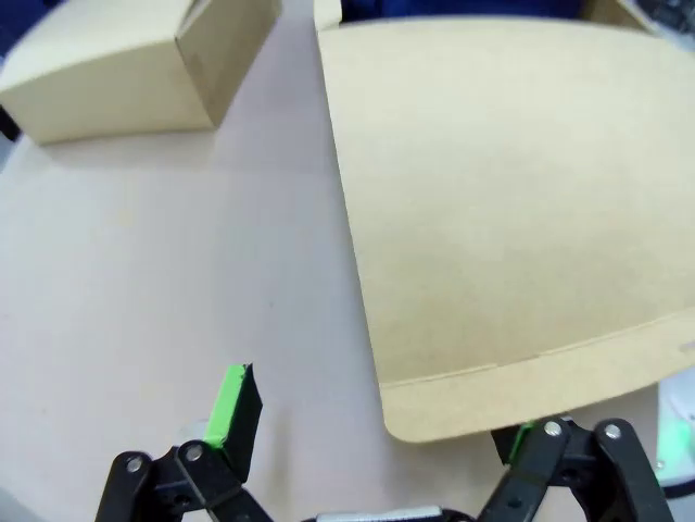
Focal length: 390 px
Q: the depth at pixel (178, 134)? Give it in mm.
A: 282 mm
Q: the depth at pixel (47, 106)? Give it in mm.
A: 255 mm
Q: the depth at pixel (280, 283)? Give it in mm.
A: 221 mm
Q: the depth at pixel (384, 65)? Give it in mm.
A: 169 mm
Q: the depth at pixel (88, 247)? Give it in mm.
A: 246 mm
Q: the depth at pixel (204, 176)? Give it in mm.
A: 260 mm
